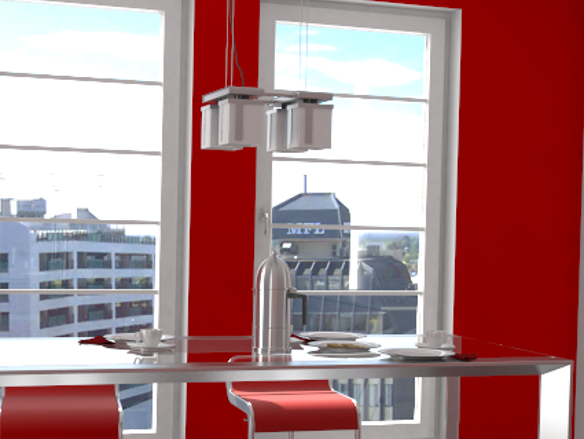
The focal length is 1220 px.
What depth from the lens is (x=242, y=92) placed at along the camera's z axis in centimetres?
333

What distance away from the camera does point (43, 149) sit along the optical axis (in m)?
5.33

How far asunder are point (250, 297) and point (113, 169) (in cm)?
83

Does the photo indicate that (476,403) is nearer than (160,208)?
No

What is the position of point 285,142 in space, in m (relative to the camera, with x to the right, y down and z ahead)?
(-0.02, -0.22, 3.58)

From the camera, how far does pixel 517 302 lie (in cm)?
592

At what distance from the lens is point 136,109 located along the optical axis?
215 inches

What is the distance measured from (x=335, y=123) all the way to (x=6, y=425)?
243 cm

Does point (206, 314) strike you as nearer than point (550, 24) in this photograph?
Yes

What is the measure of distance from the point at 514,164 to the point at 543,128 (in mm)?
237

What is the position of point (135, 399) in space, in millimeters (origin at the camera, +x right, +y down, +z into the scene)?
(-701, 807, 5462)

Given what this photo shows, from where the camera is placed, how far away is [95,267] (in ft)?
17.7

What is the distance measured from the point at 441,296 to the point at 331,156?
887mm

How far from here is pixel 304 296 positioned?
346 cm

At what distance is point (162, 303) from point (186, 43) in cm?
117

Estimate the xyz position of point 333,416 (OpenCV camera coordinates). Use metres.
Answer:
(0.14, 0.69, 4.24)

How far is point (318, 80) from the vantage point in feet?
18.8

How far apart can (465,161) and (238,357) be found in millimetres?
2801

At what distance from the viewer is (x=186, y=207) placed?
5.48 metres

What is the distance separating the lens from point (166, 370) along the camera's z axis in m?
3.02

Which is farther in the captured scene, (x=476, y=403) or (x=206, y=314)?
(x=476, y=403)
